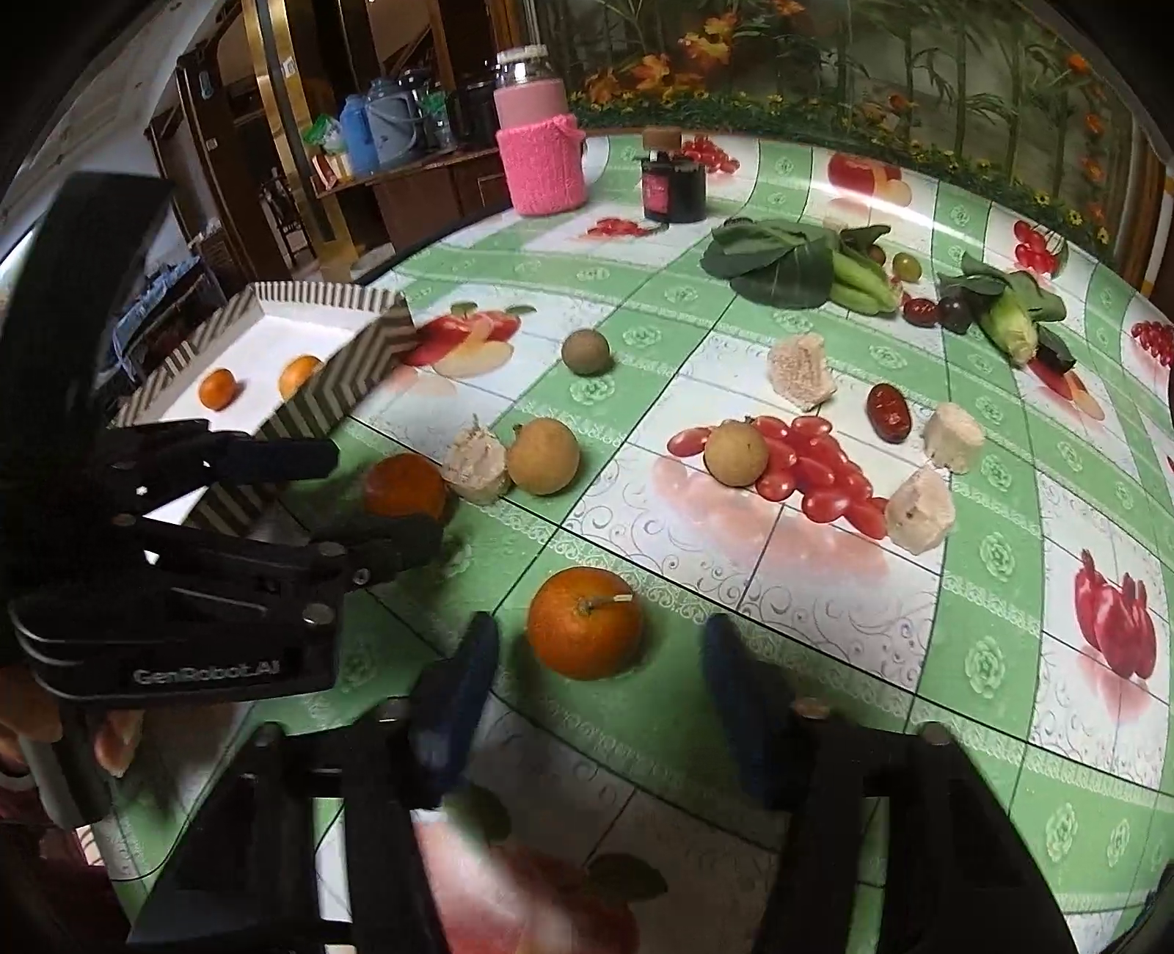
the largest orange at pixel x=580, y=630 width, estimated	3.0 cm
